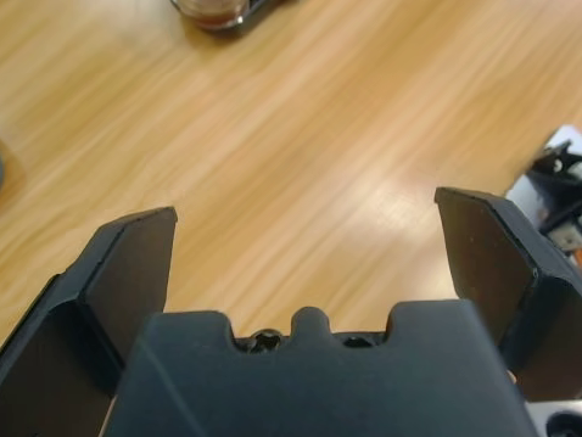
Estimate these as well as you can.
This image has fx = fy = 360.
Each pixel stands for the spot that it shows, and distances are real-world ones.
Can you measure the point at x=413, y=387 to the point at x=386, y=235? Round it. 28 cm
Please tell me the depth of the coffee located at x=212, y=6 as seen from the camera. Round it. 31 cm
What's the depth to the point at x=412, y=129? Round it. 34 cm
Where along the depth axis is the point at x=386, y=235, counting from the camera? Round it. 32 cm
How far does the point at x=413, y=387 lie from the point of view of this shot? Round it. 5 cm
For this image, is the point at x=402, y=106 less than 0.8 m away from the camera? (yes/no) yes
